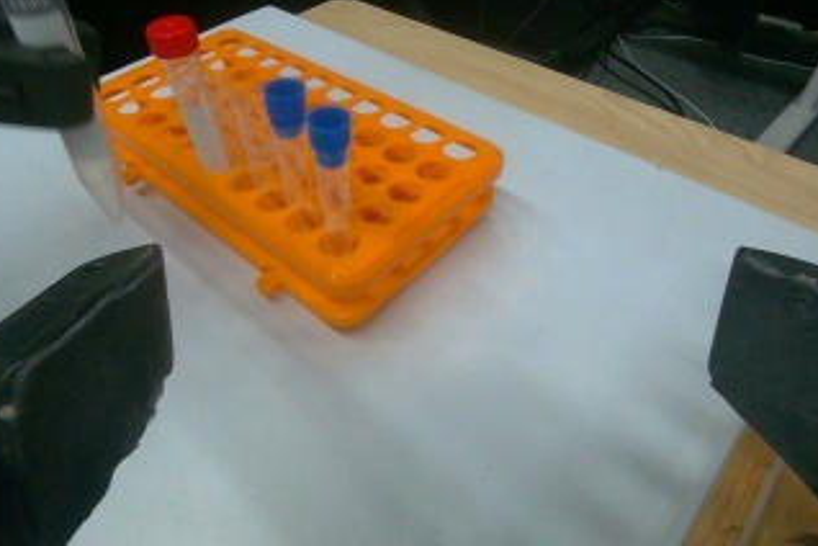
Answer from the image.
Out of the orange rack at (x=425, y=166) and the red cap at (x=168, y=32), the one further from the camera is the orange rack.
The real width of the red cap at (x=168, y=32) is roughly 2.0cm.
